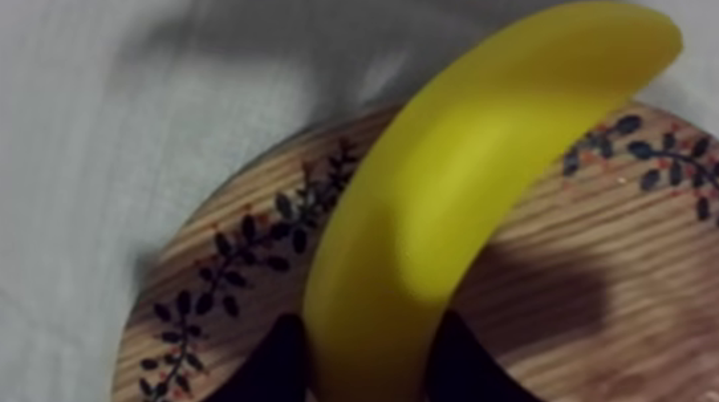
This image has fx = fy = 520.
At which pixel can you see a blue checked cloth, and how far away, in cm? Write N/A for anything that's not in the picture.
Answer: N/A
what depth is point x=74, y=9 at
Answer: 17.6 cm
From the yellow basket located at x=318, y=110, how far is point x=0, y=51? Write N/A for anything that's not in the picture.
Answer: N/A
Where in the image can you see a wooden board? Write N/A for anything that's not in the picture.
Answer: x=629, y=293
Say the depth of the cloth located at x=45, y=161. Write N/A for anything that's not in the picture.
Answer: 18.3 cm
